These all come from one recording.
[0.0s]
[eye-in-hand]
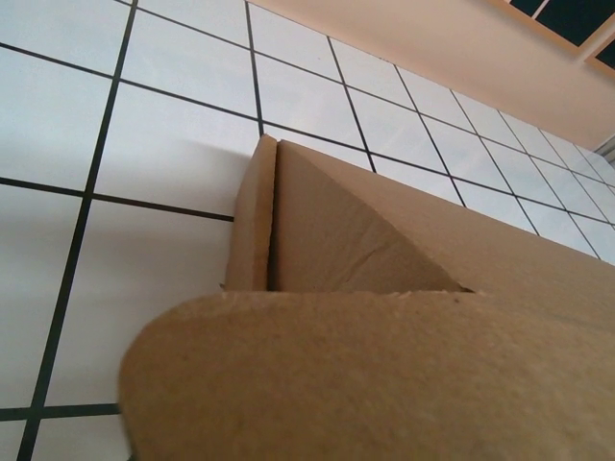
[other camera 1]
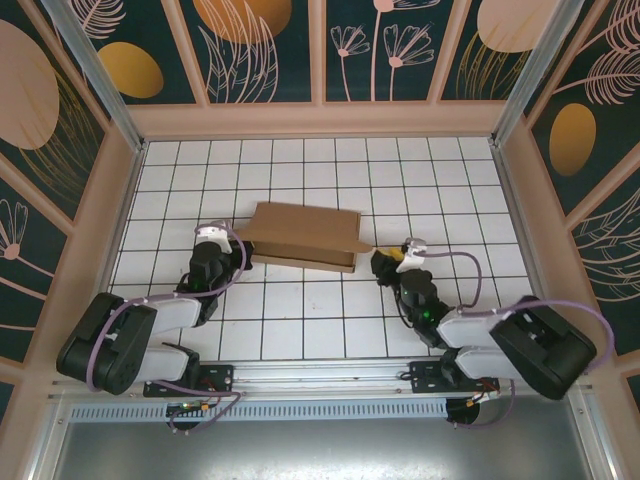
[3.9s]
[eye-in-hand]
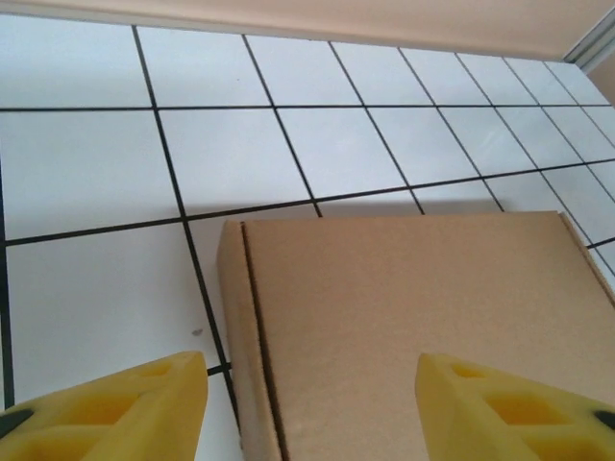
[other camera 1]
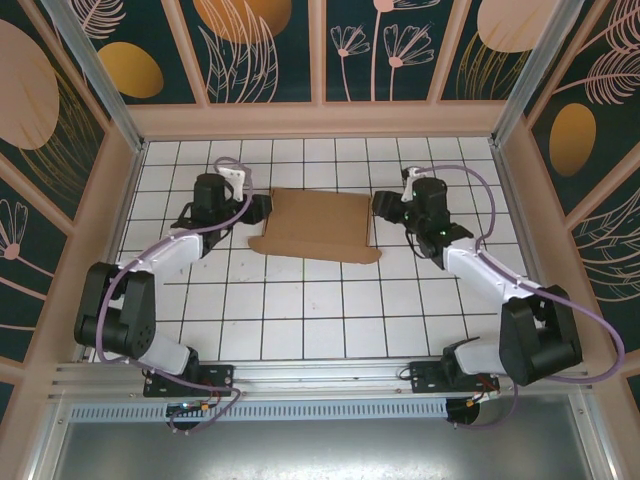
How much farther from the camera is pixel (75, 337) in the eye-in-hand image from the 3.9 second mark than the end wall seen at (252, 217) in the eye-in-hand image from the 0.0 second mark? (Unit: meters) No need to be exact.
0.03 m
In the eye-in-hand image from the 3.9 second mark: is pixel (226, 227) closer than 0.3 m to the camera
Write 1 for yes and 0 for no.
1
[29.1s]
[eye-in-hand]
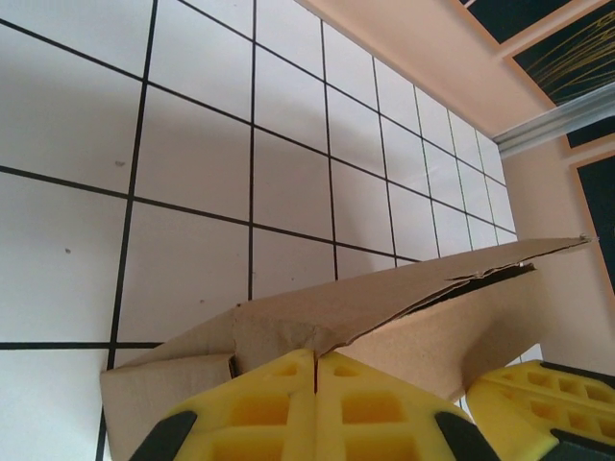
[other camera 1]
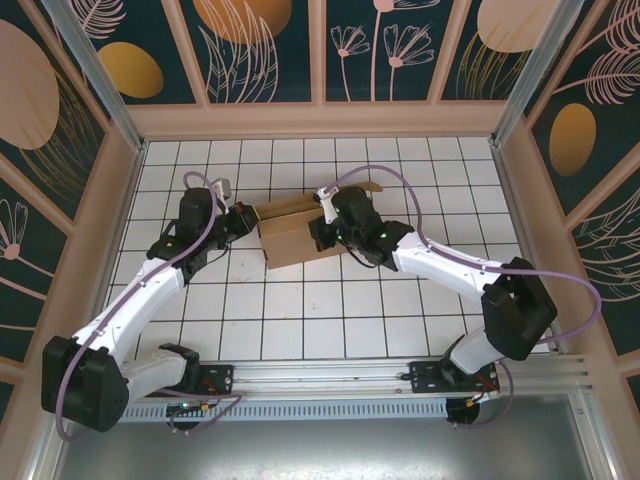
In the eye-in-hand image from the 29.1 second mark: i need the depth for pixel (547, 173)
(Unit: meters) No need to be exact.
0.77 m
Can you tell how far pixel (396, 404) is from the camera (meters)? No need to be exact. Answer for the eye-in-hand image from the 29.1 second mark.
0.07 m
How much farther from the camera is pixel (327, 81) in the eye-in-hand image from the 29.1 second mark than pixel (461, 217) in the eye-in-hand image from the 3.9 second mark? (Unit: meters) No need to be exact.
0.18 m
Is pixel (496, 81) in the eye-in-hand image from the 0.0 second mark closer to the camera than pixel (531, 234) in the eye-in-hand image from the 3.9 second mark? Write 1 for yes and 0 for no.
0
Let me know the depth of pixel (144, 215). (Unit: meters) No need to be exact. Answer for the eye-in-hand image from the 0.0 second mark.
0.20 m
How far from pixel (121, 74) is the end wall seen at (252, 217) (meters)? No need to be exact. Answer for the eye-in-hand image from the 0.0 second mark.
0.16 m
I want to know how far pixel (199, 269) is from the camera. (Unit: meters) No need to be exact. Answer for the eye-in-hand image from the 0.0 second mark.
0.19 m
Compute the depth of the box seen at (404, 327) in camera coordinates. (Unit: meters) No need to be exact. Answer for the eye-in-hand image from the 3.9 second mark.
0.21 m
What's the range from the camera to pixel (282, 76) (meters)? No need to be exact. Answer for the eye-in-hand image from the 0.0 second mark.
0.34 m
